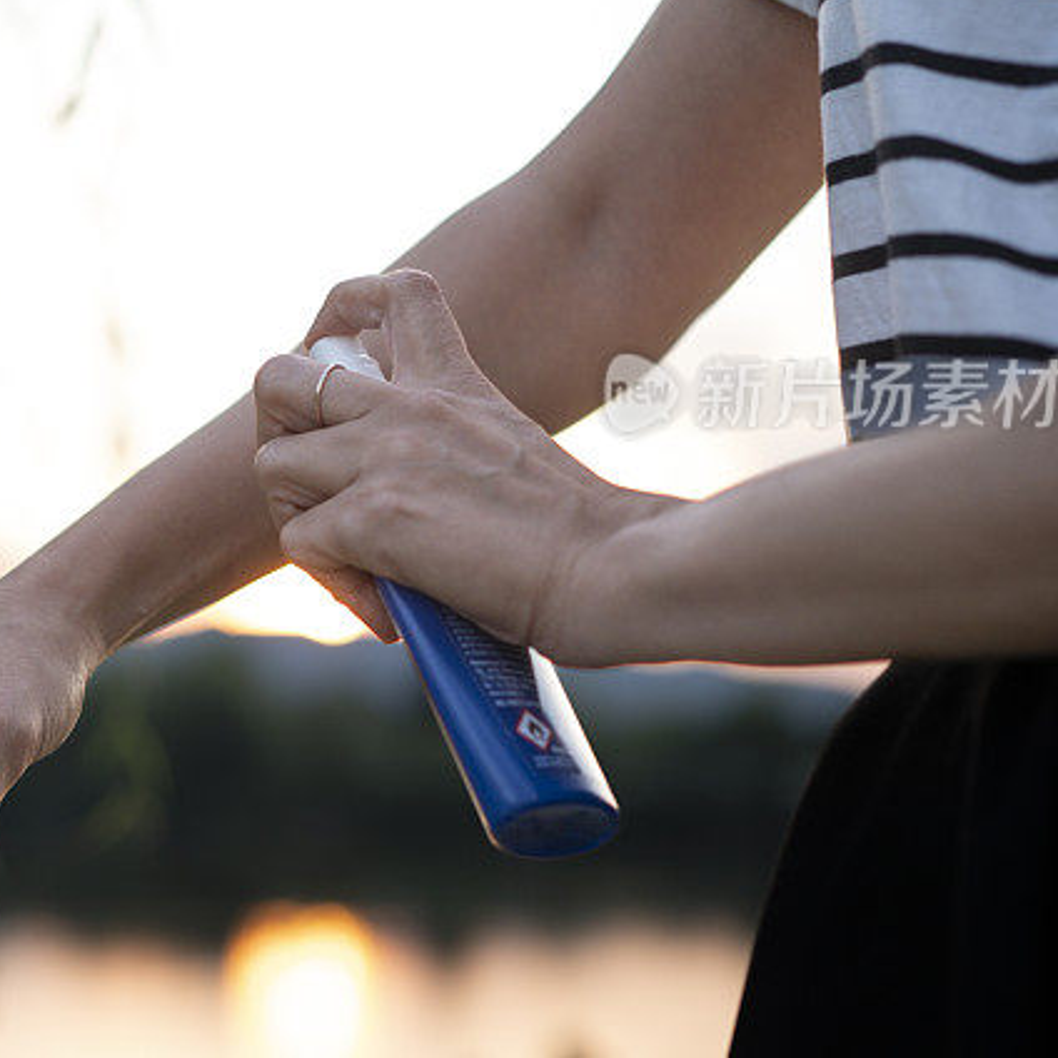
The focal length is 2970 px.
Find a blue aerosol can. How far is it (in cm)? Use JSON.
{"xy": [497, 712], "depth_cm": 86.5}
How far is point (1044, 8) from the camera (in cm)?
84.8
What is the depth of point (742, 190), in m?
1.036
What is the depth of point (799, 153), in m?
1.036
